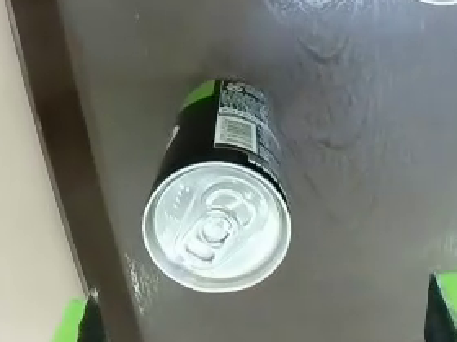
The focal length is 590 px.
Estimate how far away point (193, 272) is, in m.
0.211
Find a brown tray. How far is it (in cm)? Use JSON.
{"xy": [423, 114], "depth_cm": 31.3}
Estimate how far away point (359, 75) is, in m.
0.305
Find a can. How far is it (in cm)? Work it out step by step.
Pixel: (216, 220)
Opposite edges: (154, 186), (281, 186)
Apparent size = 281 − 154 = 127 px
Actual size ≈ 4.4 cm
Distance from the camera = focal length × actual size / apparent size = 590 × 4.4 / 127 = 20.4 cm
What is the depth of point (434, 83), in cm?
30.6
